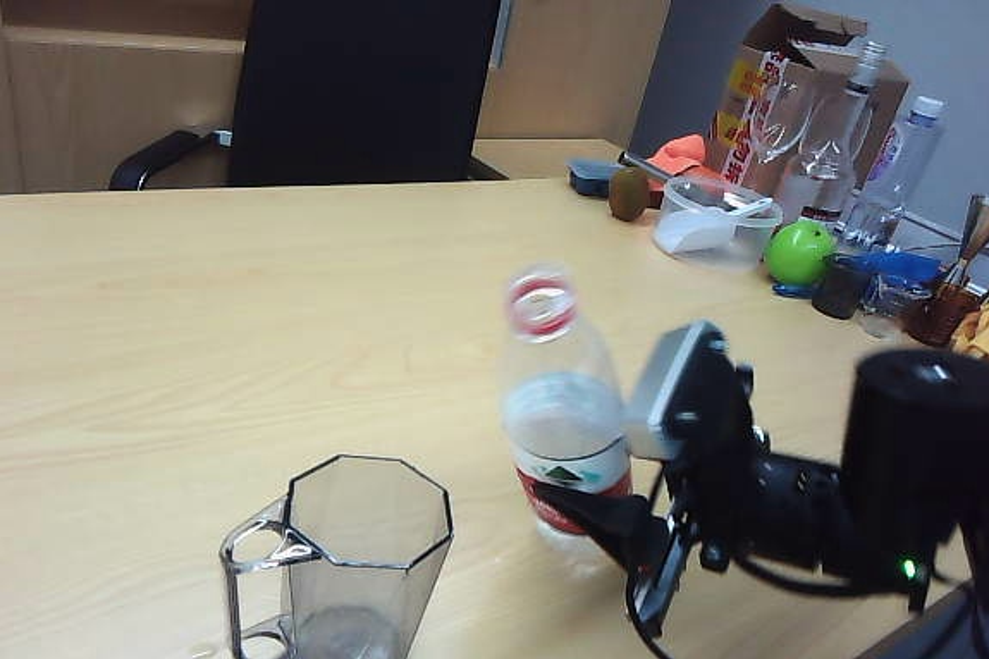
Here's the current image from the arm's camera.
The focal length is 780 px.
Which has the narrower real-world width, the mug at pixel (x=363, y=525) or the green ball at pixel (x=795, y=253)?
The green ball
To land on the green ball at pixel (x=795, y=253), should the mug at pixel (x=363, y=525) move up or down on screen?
Up
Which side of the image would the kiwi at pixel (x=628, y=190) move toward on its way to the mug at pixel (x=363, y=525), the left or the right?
Left
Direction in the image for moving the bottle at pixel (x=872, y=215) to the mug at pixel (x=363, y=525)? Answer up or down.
Down
